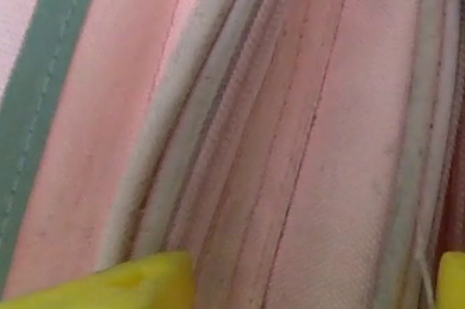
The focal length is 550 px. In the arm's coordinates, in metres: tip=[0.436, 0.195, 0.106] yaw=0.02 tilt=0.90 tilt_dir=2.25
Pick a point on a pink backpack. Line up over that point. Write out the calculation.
Pink backpack: at (315, 18)
Spot straight below the gripper: (332, 276)
Error right in the picture ≈ -0.007 m
Error up in the picture ≈ 0.050 m
Picture right, in the arm's axes = (cos(yaw), sin(yaw)) = (cos(0.02), sin(0.02)) = (1.000, 0.020)
Picture up, in the arm's axes = (-sin(yaw), cos(yaw)) = (-0.020, 1.000)
Move = error right × picture right + error up × picture up = -0.007 × (1.000, 0.020) + 0.050 × (-0.020, 1.000) = (-0.008, 0.050) m
Goal = tip + move = (0.436, 0.195) + (-0.008, 0.050) = (0.428, 0.245) m
Length of the move = √((-0.008)² + 0.050²) = 0.051 m
Lined up to begin with (within 0.02 m)? 0.051 ≥ 0.02, so no
